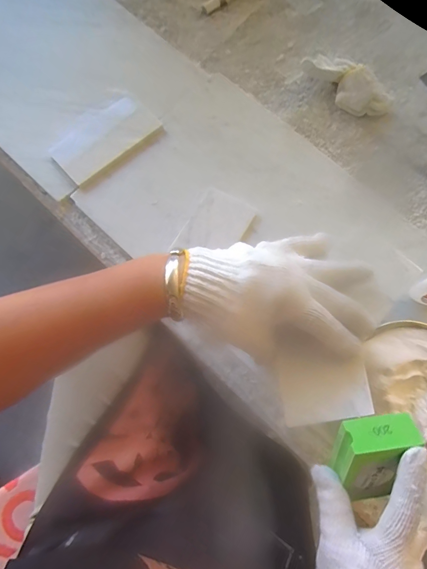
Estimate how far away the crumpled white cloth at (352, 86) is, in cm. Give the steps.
Edge pixels: (321, 54), (377, 116)
Actual span: about 12.6 cm
Span in pixels = sqrt((377 - 321)^2 + (116 - 54)^2) = 84 px
Focal length: about 340 px
Depth = focal length * actual span / span in pixels = 340 * 12.6 / 84 = 51.0 cm
